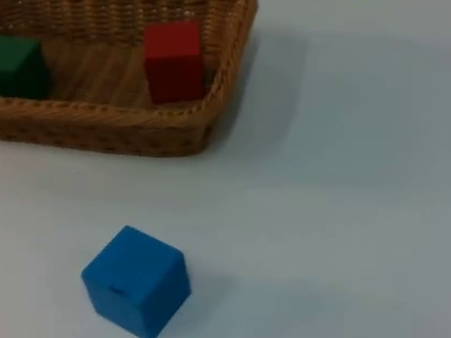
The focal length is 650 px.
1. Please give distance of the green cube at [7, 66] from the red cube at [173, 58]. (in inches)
5.5 inches
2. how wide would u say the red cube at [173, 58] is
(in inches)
1.9 inches
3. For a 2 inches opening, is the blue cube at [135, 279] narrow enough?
no
